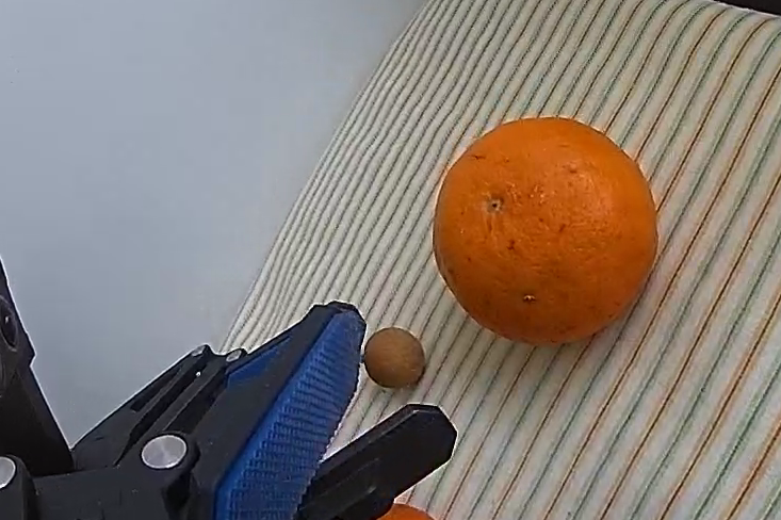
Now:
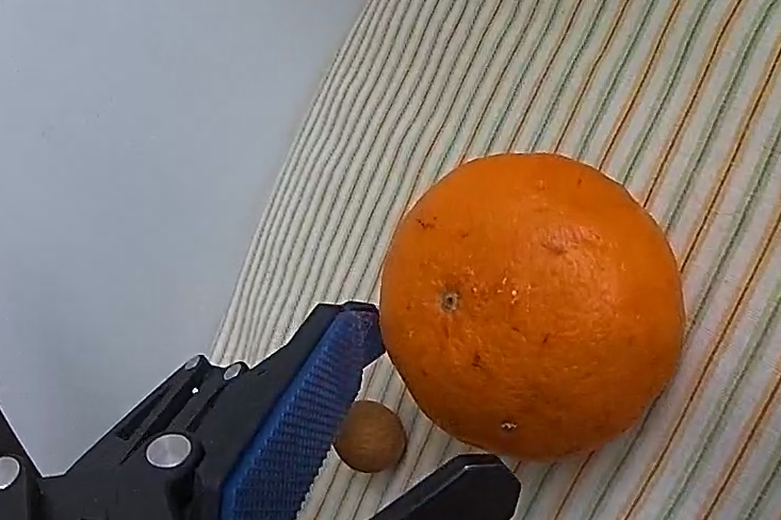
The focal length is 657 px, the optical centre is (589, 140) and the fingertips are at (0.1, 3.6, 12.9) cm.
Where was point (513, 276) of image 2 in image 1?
[542, 185]
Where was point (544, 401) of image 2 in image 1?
[557, 276]
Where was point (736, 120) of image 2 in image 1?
[699, 113]
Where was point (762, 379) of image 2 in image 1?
[712, 287]
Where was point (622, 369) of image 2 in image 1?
[612, 257]
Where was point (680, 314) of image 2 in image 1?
[654, 231]
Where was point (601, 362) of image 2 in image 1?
[598, 249]
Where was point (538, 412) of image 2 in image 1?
[552, 286]
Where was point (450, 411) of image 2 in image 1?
[484, 291]
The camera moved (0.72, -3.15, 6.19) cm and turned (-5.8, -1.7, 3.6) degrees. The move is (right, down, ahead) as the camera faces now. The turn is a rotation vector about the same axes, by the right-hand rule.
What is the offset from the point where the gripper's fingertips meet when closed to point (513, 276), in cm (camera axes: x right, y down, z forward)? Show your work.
In image 1: (542, 185)
Lens distortion: small
With the camera's turn undone = (542, 185) rotated by (5.8, 1.7, -3.6) degrees = (562, 121)
Parallax in y = 121 − 276 = -155 px
Pixels from centre = 121 − 140 = -19 px
Depth = (focal length × move down − pixels from centre × move ahead) / parallax = (657 × (-3.15) − (-19) × 6.19) / (-155) = (-2069.55 − (-117.61)) / (-155) = -1951.94 / (-155) = 12.6 cm
Right of the camera = (x − centre x) × depth / focal length = (513 − 589) × 12.6 / 657 = -1.5 cm
Down from the camera = (y − centre y) × depth / focal length = (276 − 140) × 12.6 / 657 = 2.6 cm
From the fingertips = (right, down, depth) − fingertips = (-1.5, 2.6, 12.6) − (0.1, 3.6, 12.9) = (-1.6, -1.0, -0.3) cm
Between the fingers? maybe
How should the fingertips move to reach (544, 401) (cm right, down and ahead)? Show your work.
In image 1: (557, 276)
Lens distortion: small
With the camera's turn undone = (557, 276) rotated by (5.8, 1.7, -3.6) degrees = (583, 209)
Parallax in y = 209 − 401 = -192 px
Pixels from centre = 209 − 140 = 69 px
Depth = (focal length × move down − pixels from centre × move ahead) / parallax = (657 × (-3.15) − 69 × 6.19) / (-192) = (-2069.55 − 427.11) / (-192) = -2496.66 / (-192) = 13.0 cm
Right of the camera ≈ -0.9 cm
Down from the camera ≈ 5.5 cm
From the fingertips = (right, down, depth) − fingertips = (-0.9, 5.5, 13.0) − (0.1, 3.6, 12.9) = (-1.0, 1.9, 0.1) cm
Between the fingers? maybe
